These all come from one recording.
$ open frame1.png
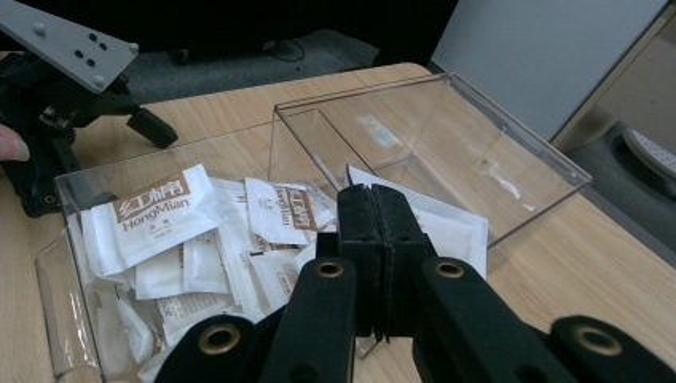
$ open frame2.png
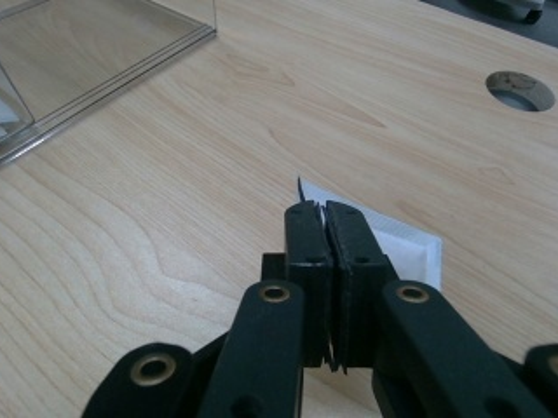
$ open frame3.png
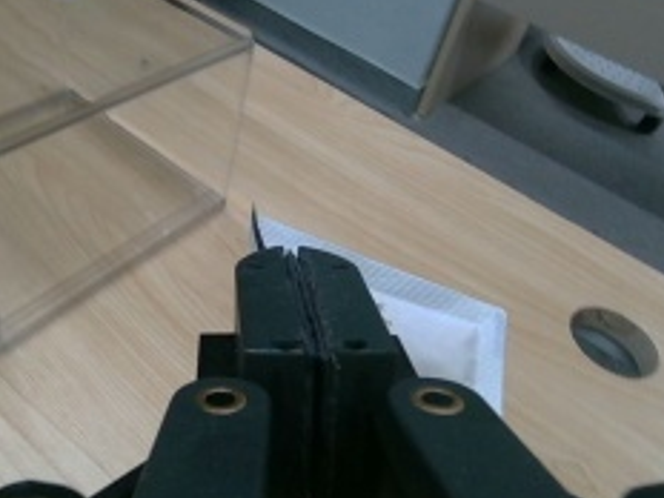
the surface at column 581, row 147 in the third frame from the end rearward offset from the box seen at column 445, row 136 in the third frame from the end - 1.3 m
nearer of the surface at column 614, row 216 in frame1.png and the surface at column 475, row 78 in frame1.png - the surface at column 614, row 216 in frame1.png
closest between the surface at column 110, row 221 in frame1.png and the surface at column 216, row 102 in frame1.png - the surface at column 110, row 221 in frame1.png
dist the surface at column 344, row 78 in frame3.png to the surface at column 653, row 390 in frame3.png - 1.4 m
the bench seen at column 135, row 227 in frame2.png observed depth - 0.2 m
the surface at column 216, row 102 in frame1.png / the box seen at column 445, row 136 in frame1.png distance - 0.3 m
